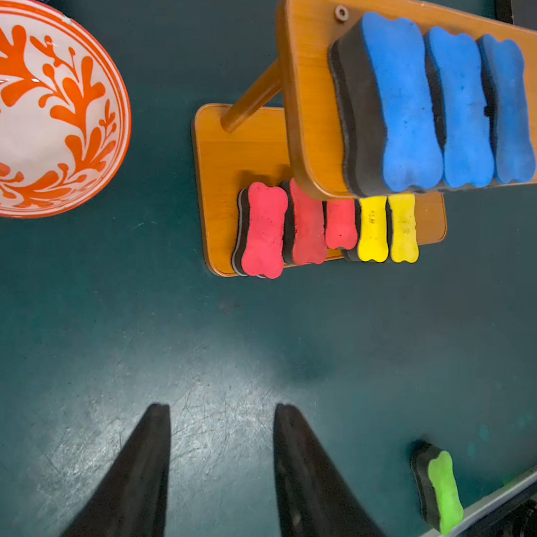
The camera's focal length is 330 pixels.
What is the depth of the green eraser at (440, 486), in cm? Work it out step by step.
Physical size ≈ 3.9 cm
Endpoints: (419, 492), (456, 483)
Apparent size = √((456 − 419)² + (492 − 483)²) = 38 px
Depth = focal length × physical size / apparent size = 330 × 3.9 / 38 = 33.9 cm
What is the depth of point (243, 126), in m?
0.28
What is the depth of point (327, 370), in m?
0.31
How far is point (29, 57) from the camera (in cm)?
20.2
